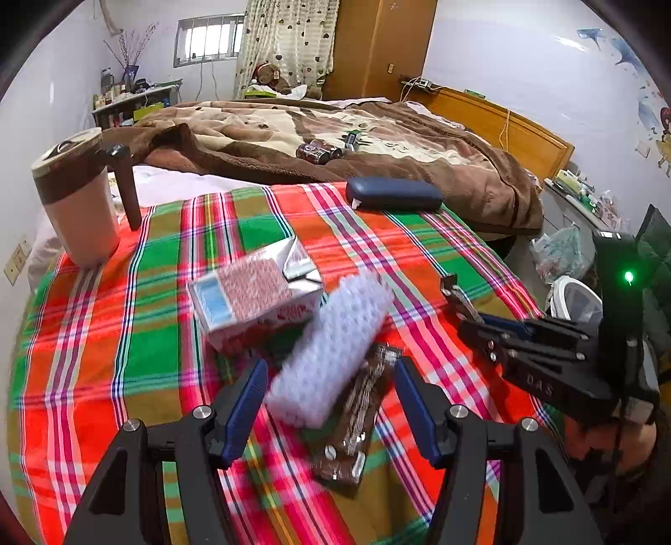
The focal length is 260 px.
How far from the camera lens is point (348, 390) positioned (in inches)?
5.93

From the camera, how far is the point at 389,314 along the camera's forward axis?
0.658ft

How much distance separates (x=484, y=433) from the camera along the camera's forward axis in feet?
0.20

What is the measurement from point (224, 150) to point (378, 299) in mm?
623

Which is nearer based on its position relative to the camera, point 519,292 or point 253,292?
point 253,292

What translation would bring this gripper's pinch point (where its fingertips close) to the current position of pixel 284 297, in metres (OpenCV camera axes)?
(-0.024, -0.033, 0.001)

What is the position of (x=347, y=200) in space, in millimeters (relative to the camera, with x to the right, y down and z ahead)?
(20, -122, 319)

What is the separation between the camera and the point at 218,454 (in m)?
0.06

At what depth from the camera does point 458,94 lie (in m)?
1.27

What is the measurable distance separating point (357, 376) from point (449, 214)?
1.042 ft

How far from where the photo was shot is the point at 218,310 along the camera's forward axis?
0.12 metres

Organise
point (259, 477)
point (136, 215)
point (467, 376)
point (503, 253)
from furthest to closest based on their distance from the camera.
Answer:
point (503, 253)
point (136, 215)
point (467, 376)
point (259, 477)

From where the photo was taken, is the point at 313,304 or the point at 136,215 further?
the point at 136,215

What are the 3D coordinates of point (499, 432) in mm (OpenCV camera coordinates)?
(57, 47, 65)

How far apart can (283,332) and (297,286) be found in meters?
0.05

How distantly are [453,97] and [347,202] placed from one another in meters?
1.86

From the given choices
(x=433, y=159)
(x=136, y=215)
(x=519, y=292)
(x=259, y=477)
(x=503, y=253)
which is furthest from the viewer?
(x=503, y=253)

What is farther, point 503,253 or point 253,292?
point 503,253

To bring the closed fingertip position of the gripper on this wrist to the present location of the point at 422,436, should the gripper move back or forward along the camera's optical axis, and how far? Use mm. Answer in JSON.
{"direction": "back", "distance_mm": 56}

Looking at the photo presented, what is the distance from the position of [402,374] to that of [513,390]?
14.2cm

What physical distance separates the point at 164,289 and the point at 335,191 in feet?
0.80

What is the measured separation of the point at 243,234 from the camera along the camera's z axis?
0.792 feet

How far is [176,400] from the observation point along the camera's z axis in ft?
0.42

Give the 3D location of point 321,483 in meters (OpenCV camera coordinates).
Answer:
(-0.006, 0.104, 0.114)

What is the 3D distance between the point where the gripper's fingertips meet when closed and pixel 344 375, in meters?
0.01

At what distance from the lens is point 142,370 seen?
13.3 centimetres

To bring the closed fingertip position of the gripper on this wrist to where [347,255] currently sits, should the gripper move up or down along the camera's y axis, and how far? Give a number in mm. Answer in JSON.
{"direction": "up", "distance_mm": 72}
